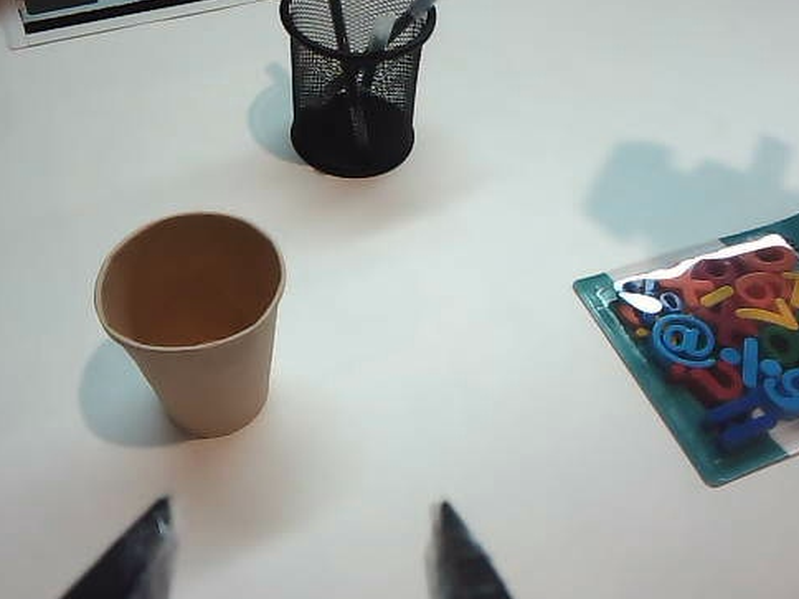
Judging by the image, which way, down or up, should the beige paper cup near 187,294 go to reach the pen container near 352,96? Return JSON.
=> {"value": "up"}
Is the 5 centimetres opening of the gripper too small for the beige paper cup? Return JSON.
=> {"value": true}
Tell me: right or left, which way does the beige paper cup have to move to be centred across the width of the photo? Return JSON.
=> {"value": "right"}
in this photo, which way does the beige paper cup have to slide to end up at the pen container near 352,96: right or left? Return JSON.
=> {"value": "right"}
